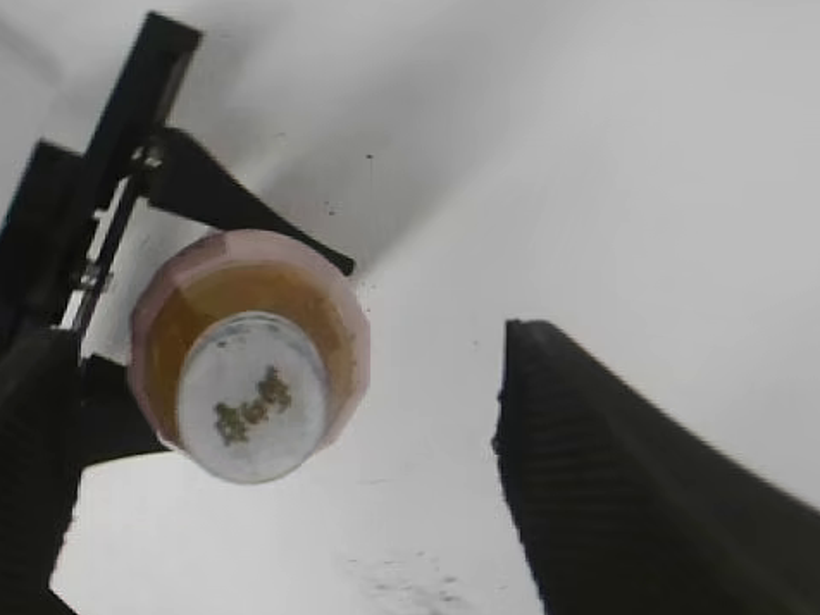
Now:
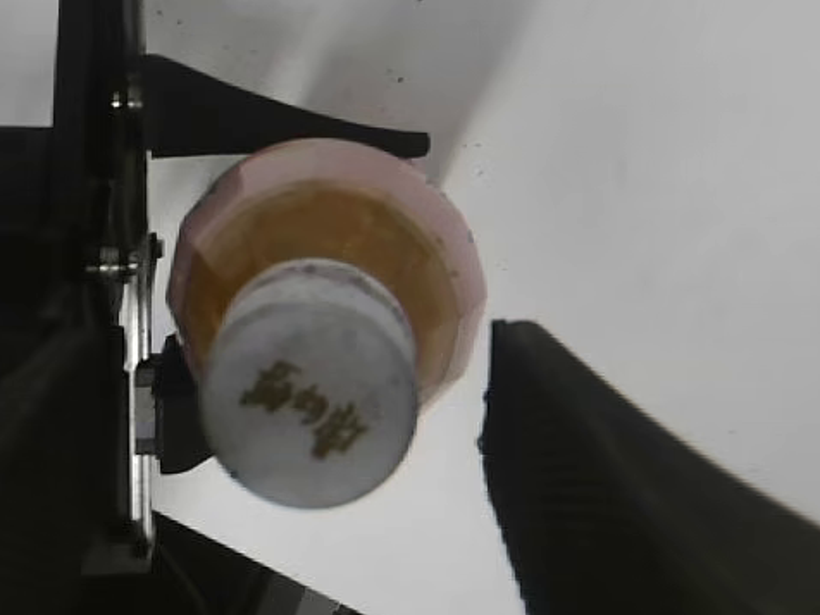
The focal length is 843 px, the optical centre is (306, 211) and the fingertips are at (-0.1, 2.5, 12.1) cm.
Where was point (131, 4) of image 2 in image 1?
[174, 83]
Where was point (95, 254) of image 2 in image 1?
[81, 265]
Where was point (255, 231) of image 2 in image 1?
[229, 285]
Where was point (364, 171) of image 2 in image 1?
[314, 269]
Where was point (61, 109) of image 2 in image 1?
[95, 145]
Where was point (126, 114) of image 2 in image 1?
[140, 166]
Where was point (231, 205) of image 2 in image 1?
[216, 261]
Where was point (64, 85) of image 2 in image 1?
[105, 129]
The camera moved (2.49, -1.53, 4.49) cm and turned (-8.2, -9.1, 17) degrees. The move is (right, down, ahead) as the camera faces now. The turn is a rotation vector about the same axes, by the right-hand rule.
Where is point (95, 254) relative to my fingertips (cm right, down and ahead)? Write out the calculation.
Match in image 1: (81, 265)
Lens distortion: small
Corrected for the turn = (81, 265) rotated by (8.2, 9.1, -17) degrees = (226, 188)
Disparity in x = 226 - 95 = 131 px
Pixels from centre = 226 - 306 = -80 px
Depth = (focal length × move right - pixels from centre × move ahead) / disparity = (843 × 2.49 - (-80) × 4.49) / 131 = (2099.07 - (-359.2)) / 131 = 2458.27 / 131 = 18.8 cm
Right of the camera = (x - centre x) × depth / focal length = (95 - 306) × 18.8 / 843 = -4.7 cm
Down from the camera = (y - centre y) × depth / focal length = (254 - 211) × 18.8 / 843 = 1.0 cm
Offset = (right, down, depth) - fingertips = (-4.7, 1.0, 18.8) - (-0.1, 2.5, 12.1) = (-4.6, -1.5, 6.7) cm
Between the fingers? no
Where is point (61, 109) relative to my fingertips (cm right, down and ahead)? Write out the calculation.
Match in image 1: (95, 145)
Lens distortion: small
Corrected for the turn = (95, 145) rotated by (8.2, 9.1, -17) degrees = (201, 71)
Disparity in x = 201 - 61 = 140 px
Pixels from centre = 201 - 306 = -105 px
Depth = (focal length × move right - pixels from centre × move ahead) / disparity = (843 × 2.49 - (-105) × 4.49) / 140 = (2099.07 - (-471.45)) / 140 = 2570.52 / 140 = 18.4 cm
Right of the camera = (x - centre x) × depth / focal length = (61 - 306) × 18.4 / 843 = -5.3 cm
Down from the camera = (y - centre y) × depth / focal length = (109 - 211) × 18.4 / 843 = -2.2 cm
Offset = (right, down, depth) - fingertips = (-5.3, -2.2, 18.4) - (-0.1, 2.5, 12.1) = (-5.2, -4.7, 6.3) cm
Between the fingers? no
